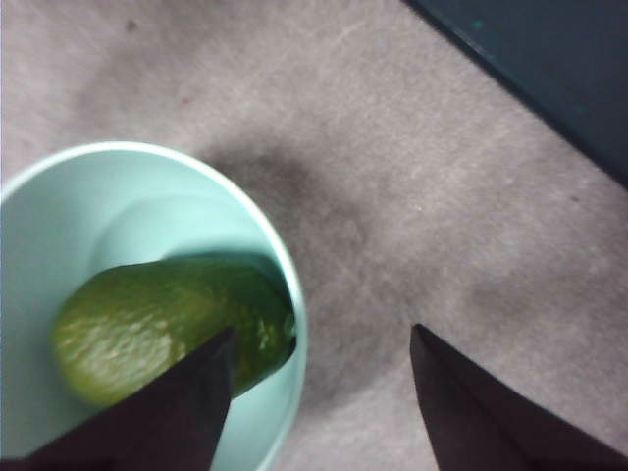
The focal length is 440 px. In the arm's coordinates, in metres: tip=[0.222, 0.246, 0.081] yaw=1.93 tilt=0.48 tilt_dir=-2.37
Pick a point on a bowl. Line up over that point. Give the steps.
Bowl: at (105, 205)
Spot straight below the gripper: (351, 317)
Error right in the image ≈ -0.091 m
Error up in the image ≈ 0.043 m
Image right, in the arm's axes = (cos(yaw), sin(yaw)) = (cos(1.93), sin(1.93)) = (-0.352, 0.936)
Image up, in the arm's axes = (-sin(yaw), cos(yaw)) = (-0.936, -0.352)
Move = error right * image right + error up * image up = -0.091 * (-0.352, 0.936) + 0.043 * (-0.936, -0.352) = (-0.008, -0.100) m
Target = tip + move = (0.222, 0.246) + (-0.008, -0.100) = (0.214, 0.146) m
Length of the move = sqrt((-0.008)^2 + (-0.100)^2) = 0.100 m
Lined up before moving (within 0.02 m)? 0.100 >= 0.02, so no
